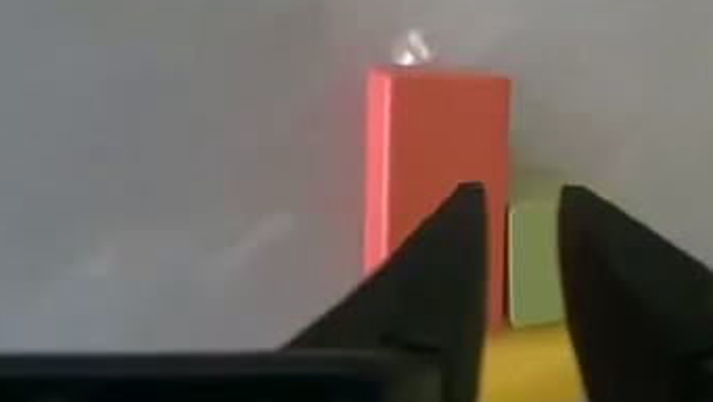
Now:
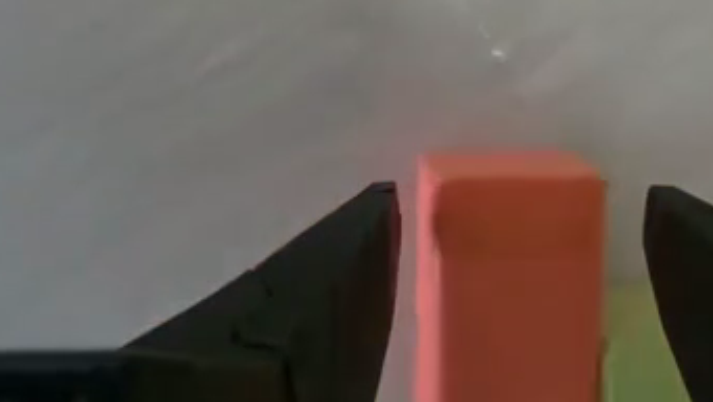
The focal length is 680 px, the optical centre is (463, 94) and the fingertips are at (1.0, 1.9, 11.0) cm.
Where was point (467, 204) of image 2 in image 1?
[406, 97]
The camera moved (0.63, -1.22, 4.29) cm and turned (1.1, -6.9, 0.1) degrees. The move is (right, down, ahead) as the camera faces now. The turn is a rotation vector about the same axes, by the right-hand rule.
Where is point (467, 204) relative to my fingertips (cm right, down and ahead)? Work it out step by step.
In image 1: (406, 97)
Lens distortion: small
Without the rotation = (406, 97) rotated by (-1.1, 6.9, -0.1) degrees = (488, 110)
Disparity in y = 110 − 204 = -94 px
Pixels from centre = 110 − 94 = 16 px
Depth = (focal length × move down − pixels from centre × move ahead) ÷ disparity = (680 × (-1.22) − 16 × 4.29) ÷ (-94) = (-829.6 − 68.64) ÷ (-94) = -898.24 ÷ (-94) = 9.6 cm
Right of the camera = (x − centre x) × depth ÷ focal length = (467 − 463) × 9.6 ÷ 680 = 0.1 cm
Down from the camera = (y − centre y) × depth ÷ focal length = (204 − 94) × 9.6 ÷ 680 = 1.6 cm
Offset = (right, down, depth) − fingertips = (0.1, 1.6, 9.6) − (1.0, 1.9, 11.0) = (-0.9, -0.3, -1.4) cm
Between the fingers? yes
